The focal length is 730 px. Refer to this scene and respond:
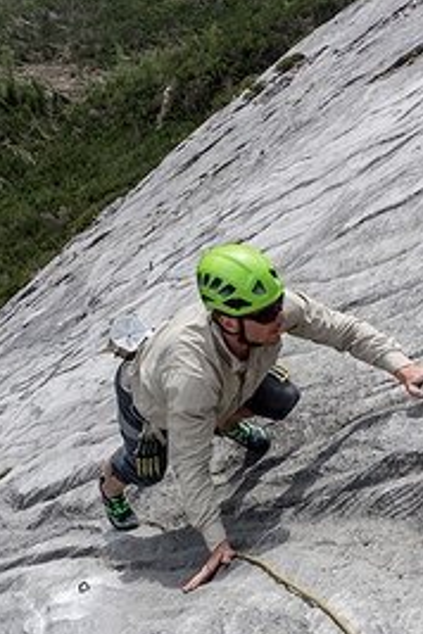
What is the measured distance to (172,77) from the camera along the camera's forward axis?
5651 cm

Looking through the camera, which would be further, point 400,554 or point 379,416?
point 379,416

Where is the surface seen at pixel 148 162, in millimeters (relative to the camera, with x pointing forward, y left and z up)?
(42885, 3236, 7828)

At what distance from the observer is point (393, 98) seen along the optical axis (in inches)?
679

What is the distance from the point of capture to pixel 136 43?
76.9m

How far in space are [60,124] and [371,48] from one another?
4186 cm

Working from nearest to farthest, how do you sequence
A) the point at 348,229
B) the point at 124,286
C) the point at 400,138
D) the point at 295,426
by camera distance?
the point at 295,426
the point at 348,229
the point at 400,138
the point at 124,286

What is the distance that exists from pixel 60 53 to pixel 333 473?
78.4 m

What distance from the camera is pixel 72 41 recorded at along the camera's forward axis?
266 ft

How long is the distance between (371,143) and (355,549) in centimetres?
1082

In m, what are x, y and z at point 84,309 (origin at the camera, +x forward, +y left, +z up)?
(18.93, 3.09, 0.04)

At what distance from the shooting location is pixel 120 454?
731 centimetres

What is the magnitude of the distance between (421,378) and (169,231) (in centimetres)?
1528

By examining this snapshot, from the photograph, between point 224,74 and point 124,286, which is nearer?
point 124,286

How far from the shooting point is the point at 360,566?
514cm

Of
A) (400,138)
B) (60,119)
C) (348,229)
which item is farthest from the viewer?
(60,119)

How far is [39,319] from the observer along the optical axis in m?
20.8

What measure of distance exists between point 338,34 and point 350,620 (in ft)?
90.6

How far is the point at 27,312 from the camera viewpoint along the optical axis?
22719 mm

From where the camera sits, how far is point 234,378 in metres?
5.95

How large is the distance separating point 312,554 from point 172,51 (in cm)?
6557

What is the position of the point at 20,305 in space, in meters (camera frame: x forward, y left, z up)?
(24.75, 6.06, 0.18)

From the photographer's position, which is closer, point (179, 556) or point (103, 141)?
point (179, 556)
